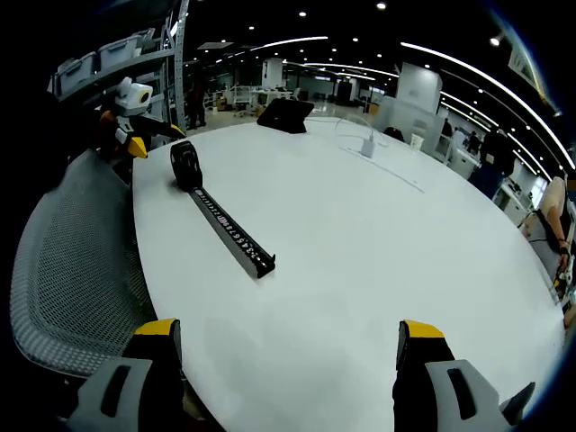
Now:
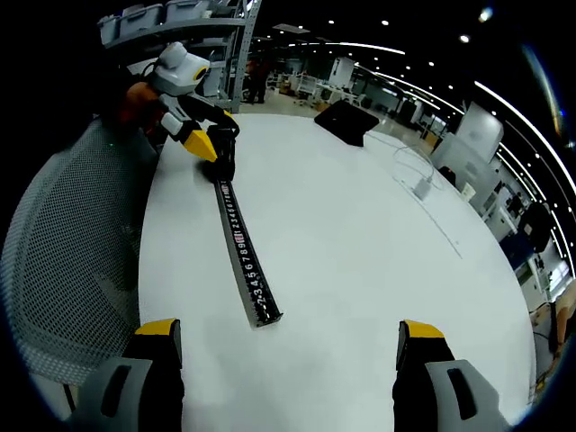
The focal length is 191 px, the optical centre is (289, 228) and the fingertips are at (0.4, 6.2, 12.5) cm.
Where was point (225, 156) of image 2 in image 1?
[192, 166]
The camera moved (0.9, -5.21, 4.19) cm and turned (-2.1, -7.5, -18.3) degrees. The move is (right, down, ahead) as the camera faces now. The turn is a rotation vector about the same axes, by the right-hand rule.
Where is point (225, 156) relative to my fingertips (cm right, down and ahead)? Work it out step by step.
Same point in image 1: (192, 166)
Lens distortion: too large to triangulate
Estimated depth ≈ 27.4 cm
Right of the camera ≈ -10.0 cm
Down from the camera ≈ -11.4 cm
Offset = (right, down, depth) - fingertips = (-10.0, -11.4, 27.4) - (0.4, 6.2, 12.5) = (-10.4, -17.6, 14.9) cm
Between the fingers? no
